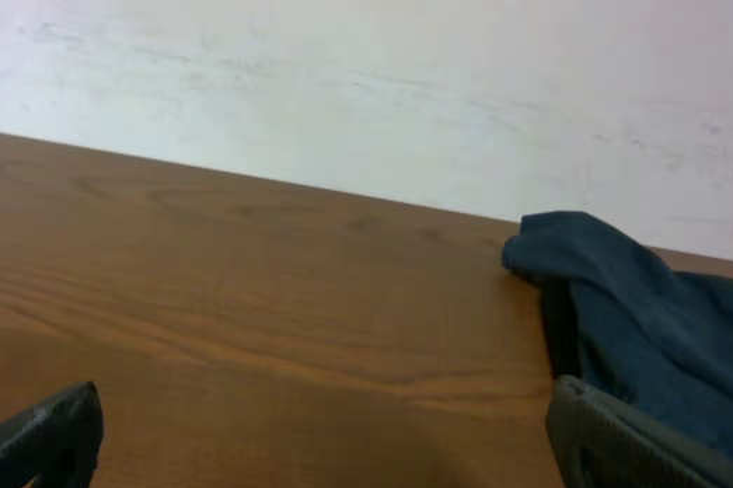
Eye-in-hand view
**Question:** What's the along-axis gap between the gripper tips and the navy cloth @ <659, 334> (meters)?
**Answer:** Around 0.241 meters.

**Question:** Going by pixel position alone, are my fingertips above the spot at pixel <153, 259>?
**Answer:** No.

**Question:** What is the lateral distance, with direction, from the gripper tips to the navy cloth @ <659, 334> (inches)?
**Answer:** Right 11.0 inches.

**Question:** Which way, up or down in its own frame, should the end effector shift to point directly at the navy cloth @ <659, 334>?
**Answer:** Down.

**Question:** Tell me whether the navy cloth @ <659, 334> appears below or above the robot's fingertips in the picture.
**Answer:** Above.

